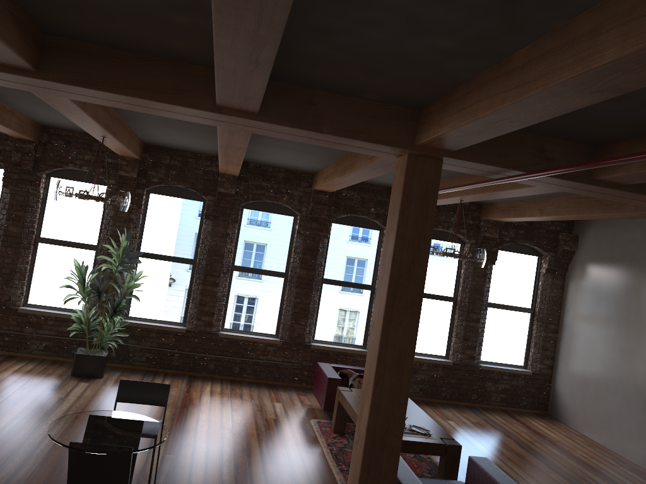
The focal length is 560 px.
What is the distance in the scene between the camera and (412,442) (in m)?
5.39

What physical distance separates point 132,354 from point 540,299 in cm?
683

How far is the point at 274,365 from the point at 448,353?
297cm

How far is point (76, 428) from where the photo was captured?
3.48 m

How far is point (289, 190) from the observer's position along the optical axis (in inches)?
350

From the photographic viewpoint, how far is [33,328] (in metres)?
8.21

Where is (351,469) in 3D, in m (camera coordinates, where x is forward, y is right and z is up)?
(4.37, 0.22, -1.99)

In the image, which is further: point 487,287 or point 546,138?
point 487,287

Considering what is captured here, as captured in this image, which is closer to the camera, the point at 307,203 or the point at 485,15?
the point at 485,15

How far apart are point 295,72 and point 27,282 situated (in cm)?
658

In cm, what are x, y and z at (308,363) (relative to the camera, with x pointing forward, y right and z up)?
(892, -24, -235)

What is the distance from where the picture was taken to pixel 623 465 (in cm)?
745

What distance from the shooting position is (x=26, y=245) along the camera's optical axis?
8.25m

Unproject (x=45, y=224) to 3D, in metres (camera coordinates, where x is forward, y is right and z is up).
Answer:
(8.45, -4.19, -0.12)

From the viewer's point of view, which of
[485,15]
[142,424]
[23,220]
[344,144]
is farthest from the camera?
[23,220]

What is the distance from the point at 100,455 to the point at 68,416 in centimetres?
49

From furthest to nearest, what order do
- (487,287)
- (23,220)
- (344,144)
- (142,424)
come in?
1. (487,287)
2. (23,220)
3. (344,144)
4. (142,424)

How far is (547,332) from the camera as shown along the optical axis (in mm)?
9671

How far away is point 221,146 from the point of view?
5.73 meters

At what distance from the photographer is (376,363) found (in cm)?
420

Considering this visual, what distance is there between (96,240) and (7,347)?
1.96 m

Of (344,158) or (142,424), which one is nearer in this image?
(142,424)

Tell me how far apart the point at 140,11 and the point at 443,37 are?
5.34 feet
